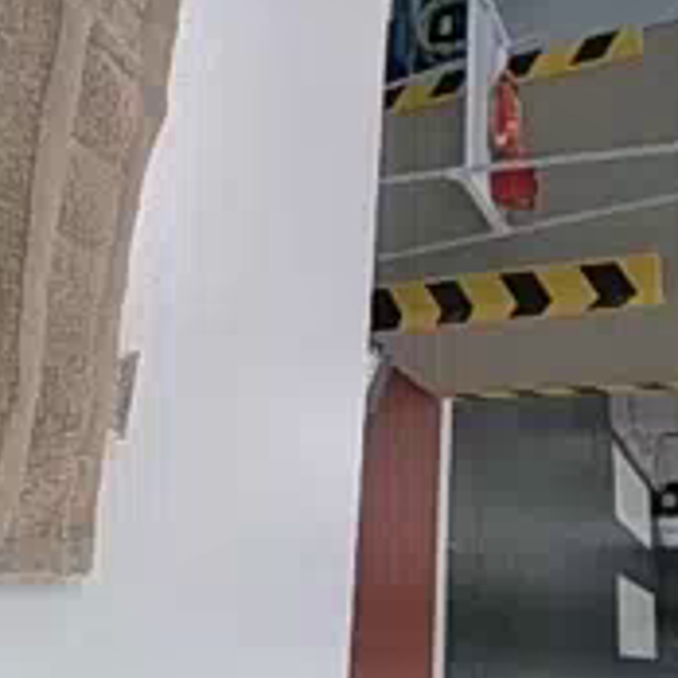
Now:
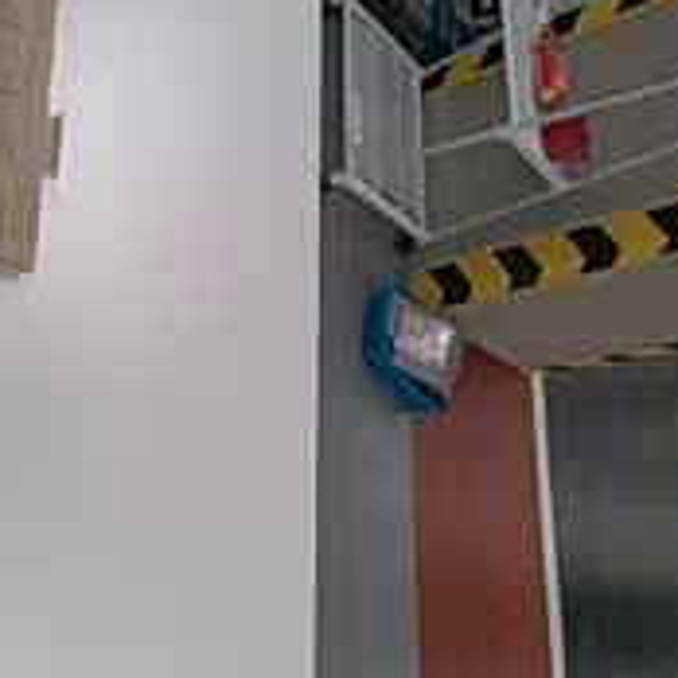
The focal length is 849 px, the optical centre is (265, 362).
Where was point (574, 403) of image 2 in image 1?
[475, 425]
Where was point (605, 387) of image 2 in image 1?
[502, 410]
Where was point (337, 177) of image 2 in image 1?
hidden
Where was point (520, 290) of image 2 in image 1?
[448, 325]
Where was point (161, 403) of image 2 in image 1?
[214, 668]
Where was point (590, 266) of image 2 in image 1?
[519, 312]
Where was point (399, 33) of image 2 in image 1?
hidden
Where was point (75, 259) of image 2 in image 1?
[141, 514]
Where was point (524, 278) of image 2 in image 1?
[453, 314]
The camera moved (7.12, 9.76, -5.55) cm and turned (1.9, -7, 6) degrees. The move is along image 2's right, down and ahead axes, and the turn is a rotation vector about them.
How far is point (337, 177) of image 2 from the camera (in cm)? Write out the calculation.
Same point in image 1: hidden, so can't triangulate
Estimated depth ≈ 199.3 cm
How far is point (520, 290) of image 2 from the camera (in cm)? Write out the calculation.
Same point in image 1: (448, 325)
Lens distortion: small
Without the rotation = (448, 325) rotated by (-1.9, 7, -6) degrees = (556, 327)
Disparity in y = 327 − 290 = 37 px
Pixels from centre = 327 − 362 = -35 px
Depth = (focal length × move down − pixels from centre × move ahead) ÷ disparity = (849 × 9.76 − (-35) × (-5.55)) ÷ 37 = (8286.24 − 194.25) ÷ 37 = 8091.99 ÷ 37 = 218.7 cm
